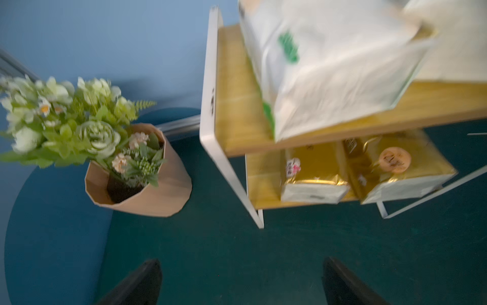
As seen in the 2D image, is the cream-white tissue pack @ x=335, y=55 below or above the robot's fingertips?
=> Above
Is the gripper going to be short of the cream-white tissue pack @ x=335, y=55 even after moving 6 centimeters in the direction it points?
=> No
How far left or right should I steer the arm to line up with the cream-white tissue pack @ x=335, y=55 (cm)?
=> 5.0 centimeters to the right
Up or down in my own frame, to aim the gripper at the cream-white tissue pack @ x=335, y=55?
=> Up
